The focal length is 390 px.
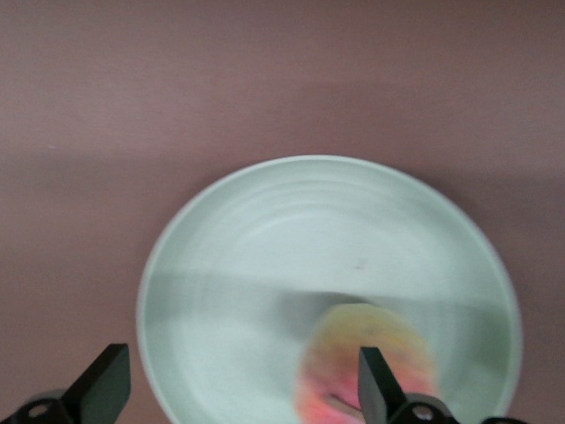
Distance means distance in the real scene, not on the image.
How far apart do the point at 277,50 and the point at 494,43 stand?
12.1cm

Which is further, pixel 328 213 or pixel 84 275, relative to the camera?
pixel 84 275

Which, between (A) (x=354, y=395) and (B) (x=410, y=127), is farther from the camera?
(B) (x=410, y=127)

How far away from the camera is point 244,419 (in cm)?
27.0

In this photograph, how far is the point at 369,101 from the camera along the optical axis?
230 millimetres

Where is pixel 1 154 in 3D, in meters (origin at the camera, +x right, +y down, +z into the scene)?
(-0.202, -0.041, 0.272)

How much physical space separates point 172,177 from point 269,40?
0.11m

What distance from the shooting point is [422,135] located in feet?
0.75

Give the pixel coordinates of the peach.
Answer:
(351, 373)

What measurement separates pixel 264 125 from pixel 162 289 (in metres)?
0.12

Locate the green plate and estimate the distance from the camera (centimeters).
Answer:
(300, 166), 22.4 centimeters

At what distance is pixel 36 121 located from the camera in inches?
10.37

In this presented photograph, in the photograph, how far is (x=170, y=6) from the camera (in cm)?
23.8

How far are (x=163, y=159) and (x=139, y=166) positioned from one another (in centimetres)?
1.8

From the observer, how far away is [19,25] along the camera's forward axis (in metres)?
0.25

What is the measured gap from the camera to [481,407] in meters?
0.23

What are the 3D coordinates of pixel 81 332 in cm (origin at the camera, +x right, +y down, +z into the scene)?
(-15.1, 9.1, 28.8)

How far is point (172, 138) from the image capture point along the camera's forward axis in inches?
9.89

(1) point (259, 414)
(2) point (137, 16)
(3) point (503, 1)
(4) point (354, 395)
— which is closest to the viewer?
(4) point (354, 395)
